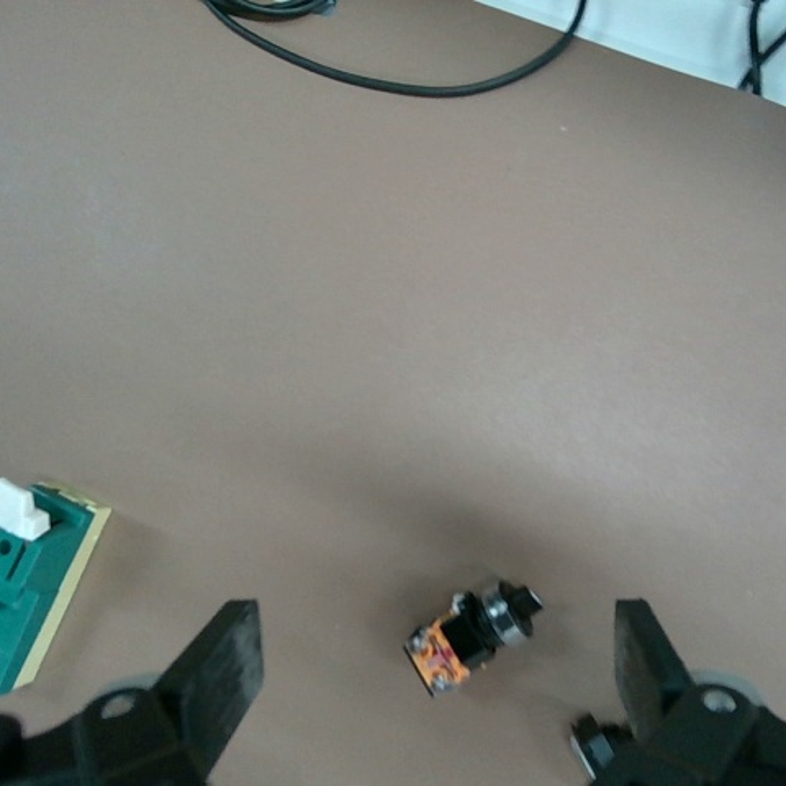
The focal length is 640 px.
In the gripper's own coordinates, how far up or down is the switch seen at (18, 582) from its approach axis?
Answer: 71 millimeters down
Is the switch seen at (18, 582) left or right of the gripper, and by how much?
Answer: 252 millimeters left
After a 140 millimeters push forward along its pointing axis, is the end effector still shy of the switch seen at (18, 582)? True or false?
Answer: true
